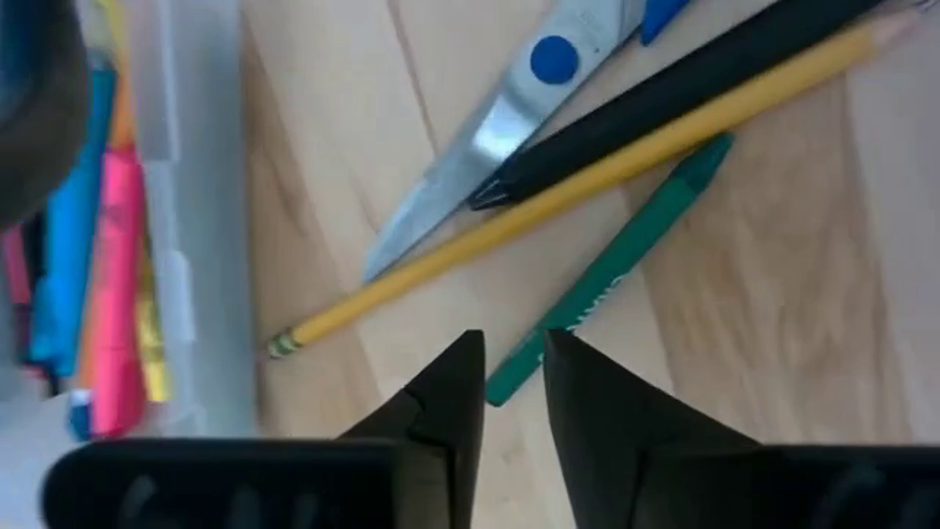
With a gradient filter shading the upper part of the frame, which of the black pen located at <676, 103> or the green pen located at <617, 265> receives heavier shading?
The black pen
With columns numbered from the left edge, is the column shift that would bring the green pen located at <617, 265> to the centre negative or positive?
Negative
